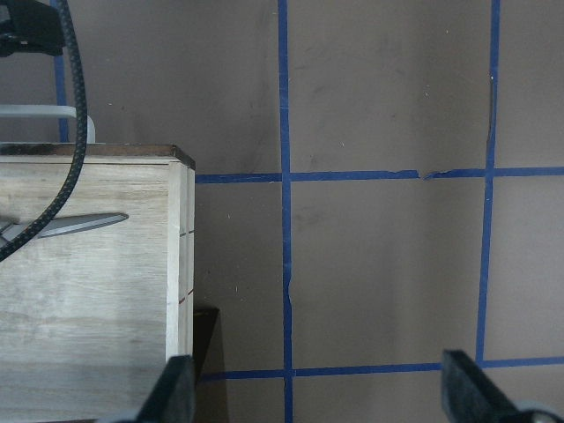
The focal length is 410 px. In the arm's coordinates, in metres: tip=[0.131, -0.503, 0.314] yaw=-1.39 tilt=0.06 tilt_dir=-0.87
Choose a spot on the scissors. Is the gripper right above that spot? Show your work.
Scissors: at (73, 224)
Where the gripper would land: (283, 242)
Offset right in the picture ≈ -0.185 m
Offset up in the picture ≈ 0.038 m
Picture right, in the arm's axes = (cos(yaw), sin(yaw)) = (cos(-1.39), sin(-1.39)) = (0.180, -0.984)
Picture up, in the arm's axes = (-sin(yaw), cos(yaw)) = (0.984, 0.180)
Move = offset right * picture right + offset up * picture up = -0.185 * (0.180, -0.984) + 0.038 * (0.984, 0.180) = (0.004, 0.189) m
New position = tip + move = (0.131, -0.503) + (0.004, 0.189) = (0.135, -0.314) m
Distance to move = sqrt(0.004^2 + 0.189^2) = 0.189 m
Lined up (within 0.02 m)? 0.189 >= 0.02, so no
